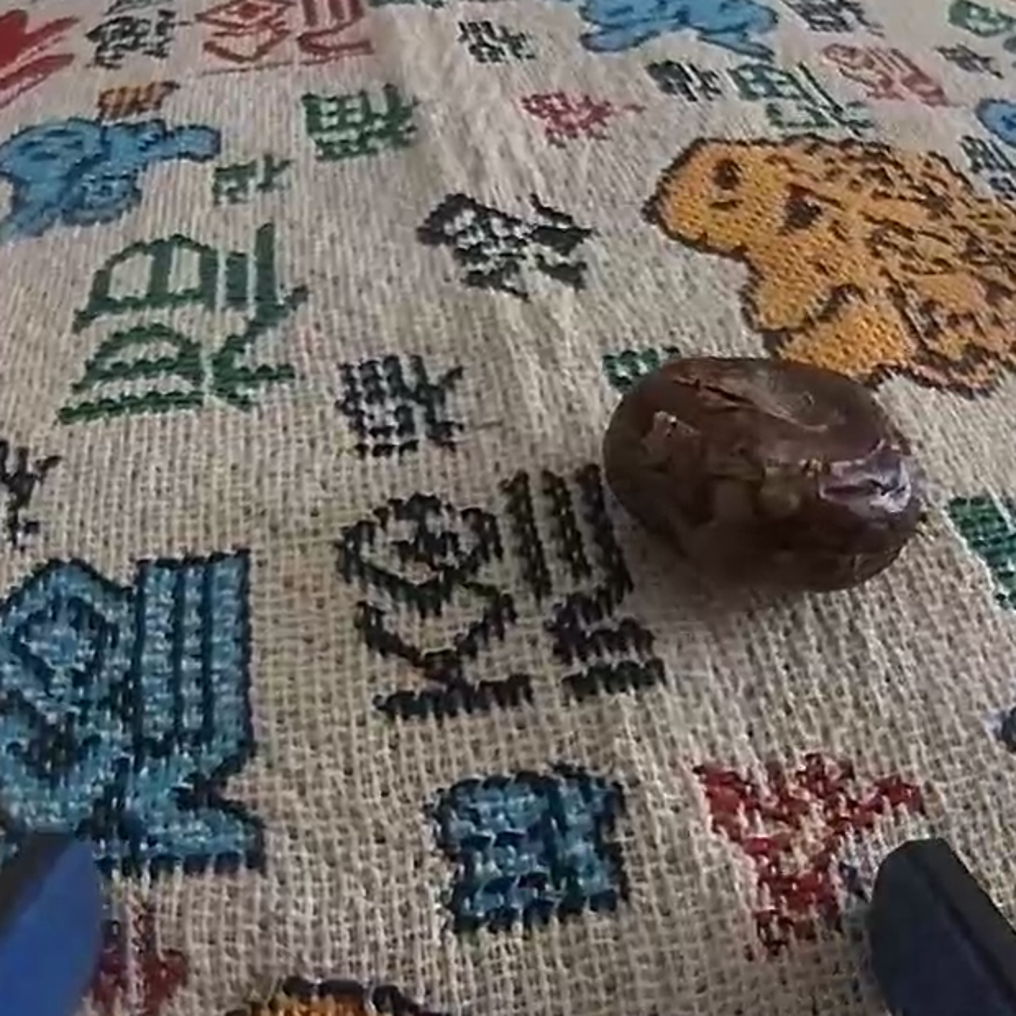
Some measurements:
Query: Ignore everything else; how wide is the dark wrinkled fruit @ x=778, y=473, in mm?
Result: 44mm
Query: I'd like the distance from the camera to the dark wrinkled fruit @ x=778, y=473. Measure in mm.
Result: 120mm
